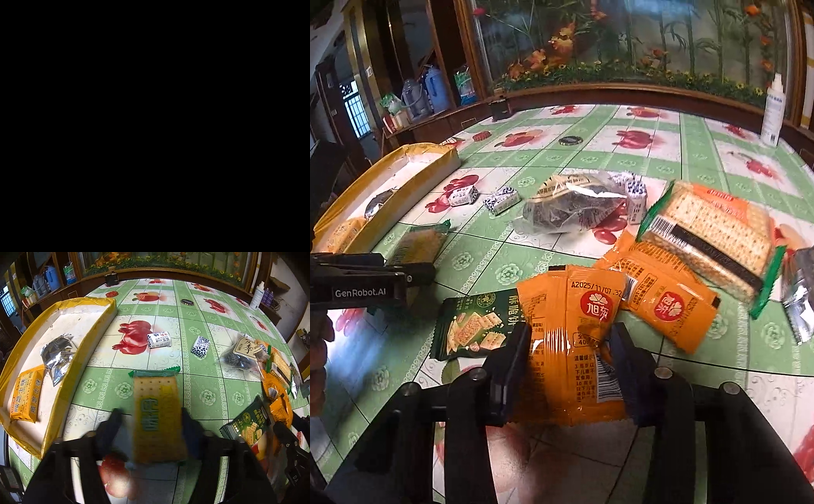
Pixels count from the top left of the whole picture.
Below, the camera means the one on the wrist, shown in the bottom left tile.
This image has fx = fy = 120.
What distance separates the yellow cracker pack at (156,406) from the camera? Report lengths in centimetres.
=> 11.5 centimetres.
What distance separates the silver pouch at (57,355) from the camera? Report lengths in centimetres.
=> 13.3 centimetres.
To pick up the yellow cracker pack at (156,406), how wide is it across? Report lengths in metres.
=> 0.046 metres.
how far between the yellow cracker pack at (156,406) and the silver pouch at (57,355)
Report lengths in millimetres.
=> 155 millimetres.
